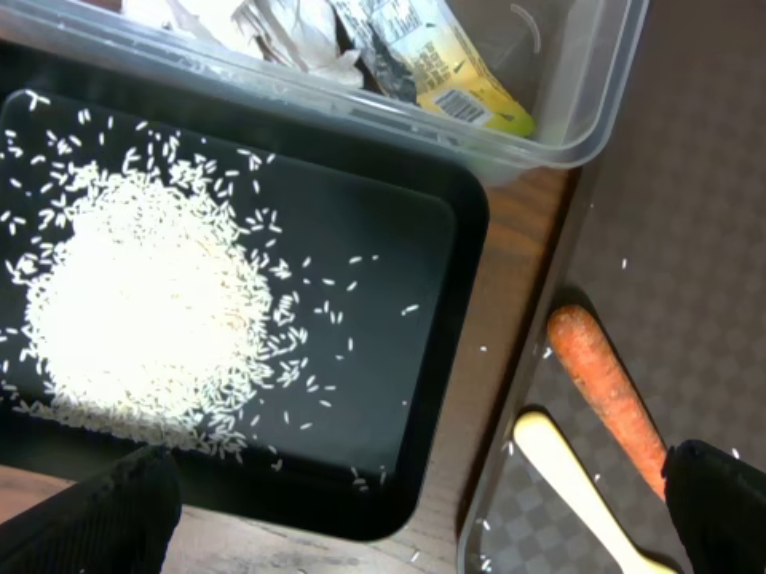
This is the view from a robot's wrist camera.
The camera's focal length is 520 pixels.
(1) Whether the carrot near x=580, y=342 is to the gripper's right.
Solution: yes
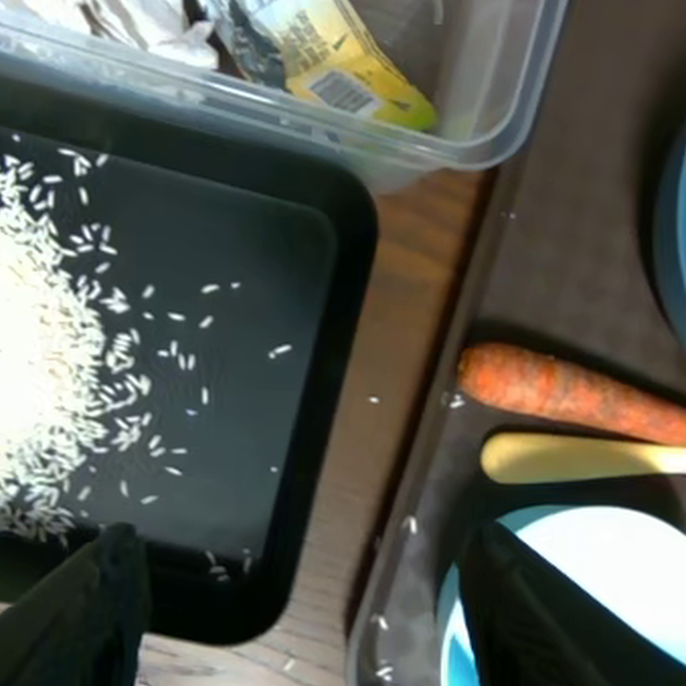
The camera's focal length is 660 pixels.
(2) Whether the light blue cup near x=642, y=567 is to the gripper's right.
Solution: yes
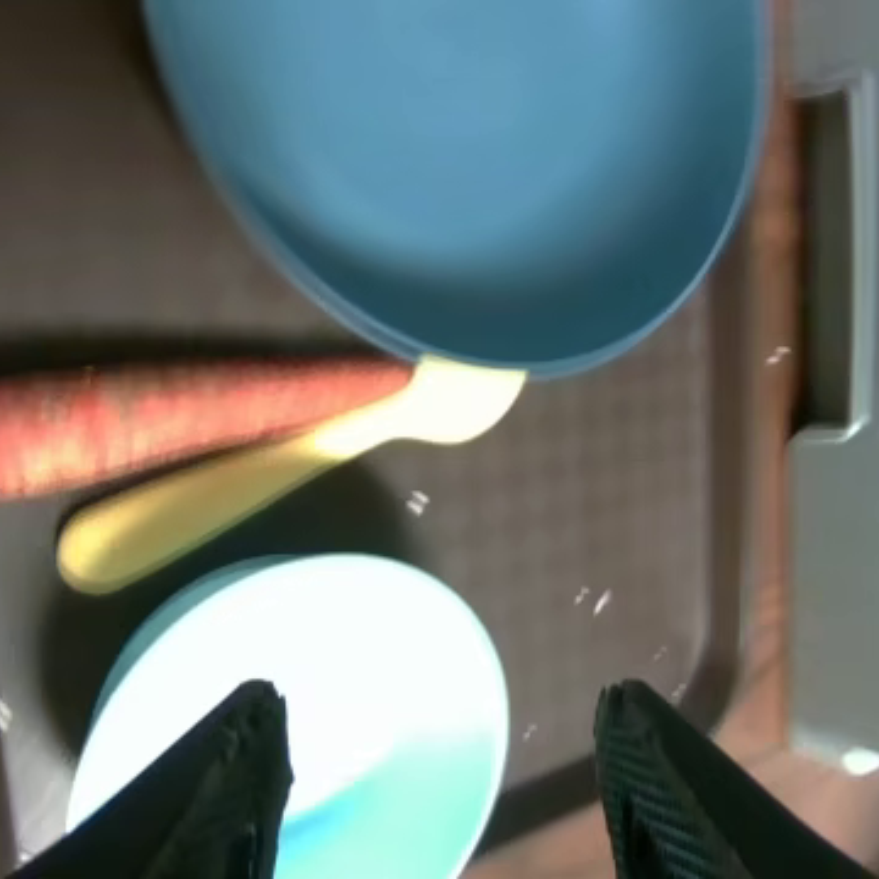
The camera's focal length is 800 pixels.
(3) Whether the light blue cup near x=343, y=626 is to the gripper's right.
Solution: no
